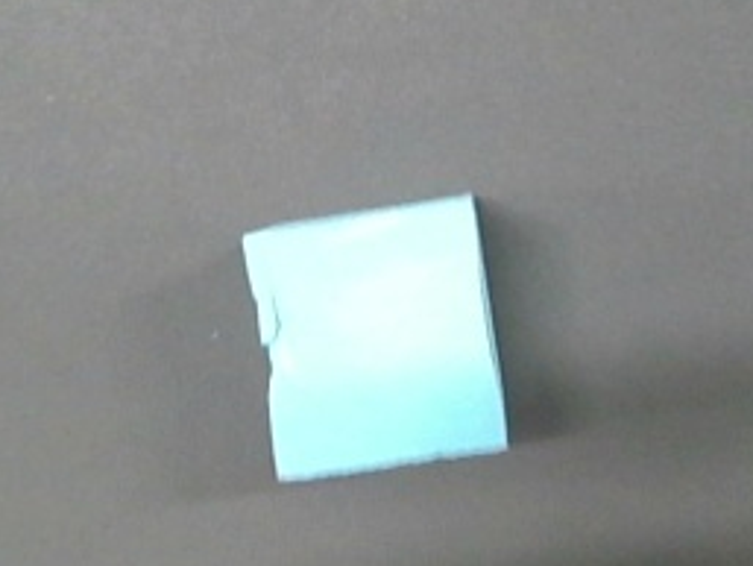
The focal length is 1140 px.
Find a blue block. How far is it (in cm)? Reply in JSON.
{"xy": [370, 297], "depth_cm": 27.0}
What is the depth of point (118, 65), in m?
0.325
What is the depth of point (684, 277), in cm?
32.6
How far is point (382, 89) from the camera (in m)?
0.323
